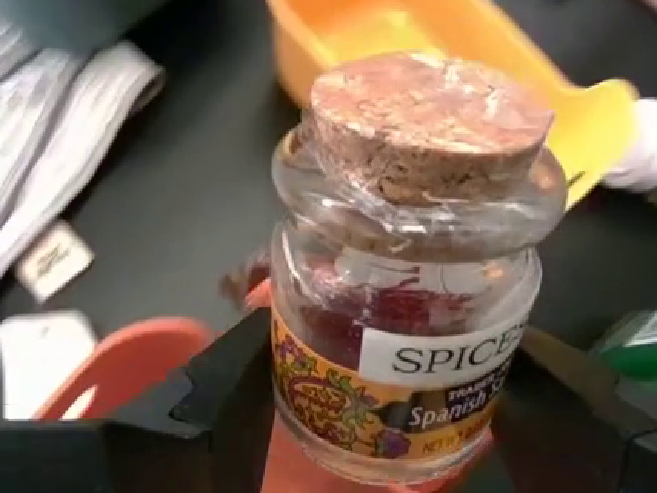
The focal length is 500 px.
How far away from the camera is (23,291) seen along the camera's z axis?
202mm

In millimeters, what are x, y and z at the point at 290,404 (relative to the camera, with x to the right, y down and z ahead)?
(-6, 26, 83)

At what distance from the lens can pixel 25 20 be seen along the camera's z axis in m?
0.199

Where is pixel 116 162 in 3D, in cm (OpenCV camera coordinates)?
(-9.8, -3.9, 22.6)

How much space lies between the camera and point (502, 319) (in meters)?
0.067

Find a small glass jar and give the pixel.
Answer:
(406,271)

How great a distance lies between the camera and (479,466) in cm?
21.8

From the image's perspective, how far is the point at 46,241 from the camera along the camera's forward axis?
0.680 ft

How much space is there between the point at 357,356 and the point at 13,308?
0.614 ft

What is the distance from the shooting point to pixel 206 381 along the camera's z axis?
0.070m

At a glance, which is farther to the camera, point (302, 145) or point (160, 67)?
point (160, 67)

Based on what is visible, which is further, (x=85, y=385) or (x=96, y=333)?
(x=96, y=333)

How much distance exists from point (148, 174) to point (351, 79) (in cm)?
17.9

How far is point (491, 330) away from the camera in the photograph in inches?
2.63

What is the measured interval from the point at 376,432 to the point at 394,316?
2.2 cm

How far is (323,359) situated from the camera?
0.071 meters

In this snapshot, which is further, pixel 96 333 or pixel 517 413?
pixel 96 333

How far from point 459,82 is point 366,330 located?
0.123ft
